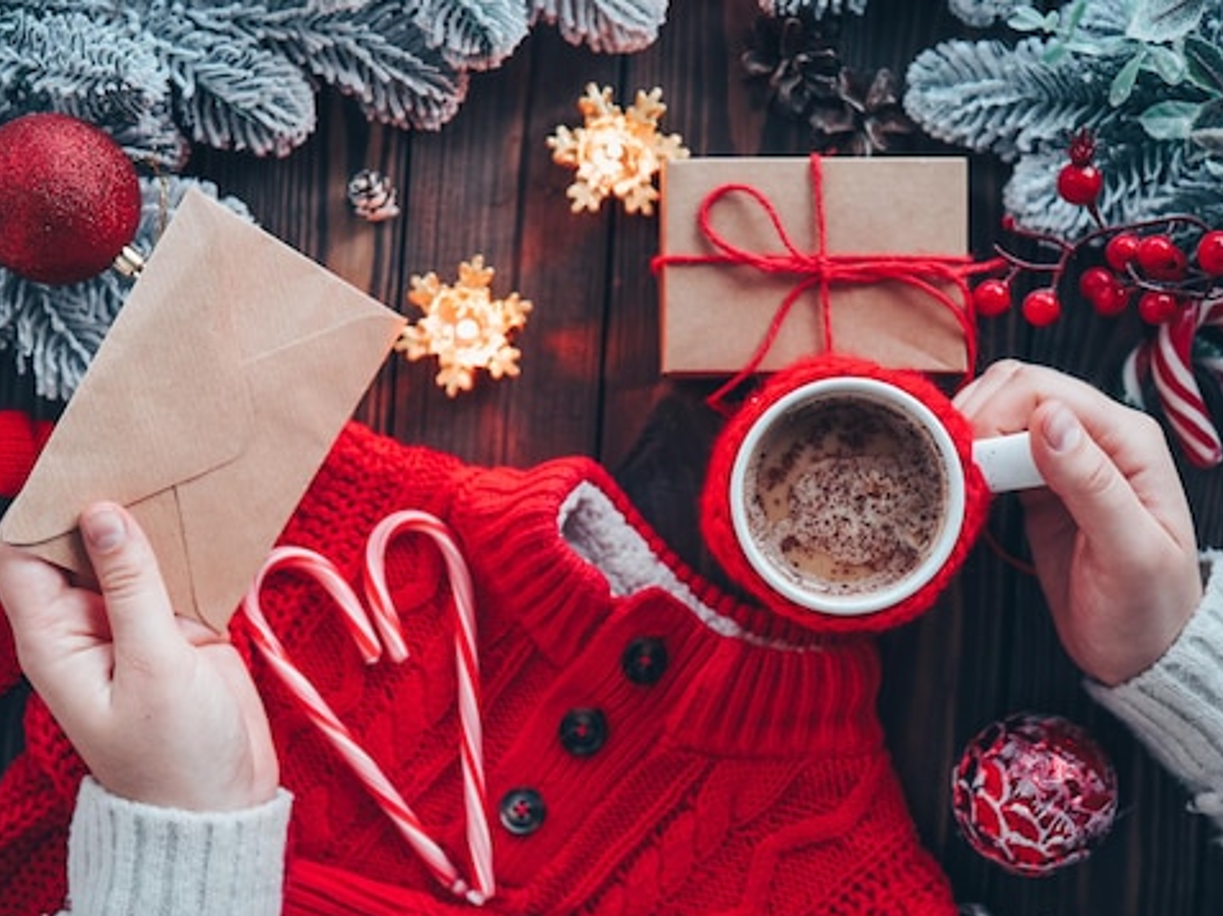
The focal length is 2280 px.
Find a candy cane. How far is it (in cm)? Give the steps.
Pixel: (465, 665)
Edges: (403, 511), (490, 891)
Apparent size = √((490 - 403)² + (891 - 511)²) = 390 px
True size ≈ 15.2 cm
Distance from the camera = focal length × true size / apparent size = 2280 × 15.2 / 390 = 88.9 cm
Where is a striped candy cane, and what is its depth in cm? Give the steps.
Pixel: (398, 650)
Edges: (311, 552), (475, 901)
Apparent size = √((475 - 311)² + (901 - 552)²) = 386 px
True size ≈ 15.1 cm
Distance from the camera = focal length × true size / apparent size = 2280 × 15.1 / 386 = 89.2 cm
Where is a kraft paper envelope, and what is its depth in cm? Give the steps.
Pixel: (206, 409)
Edges: (88, 578), (298, 255)
Apparent size = √((298 - 88)² + (578 - 255)²) = 385 px
True size ≈ 14.3 cm
Distance from the camera = focal length × true size / apparent size = 2280 × 14.3 / 385 = 84.7 cm
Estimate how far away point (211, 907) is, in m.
0.840
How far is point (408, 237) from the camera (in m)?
0.940
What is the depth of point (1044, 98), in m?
0.898
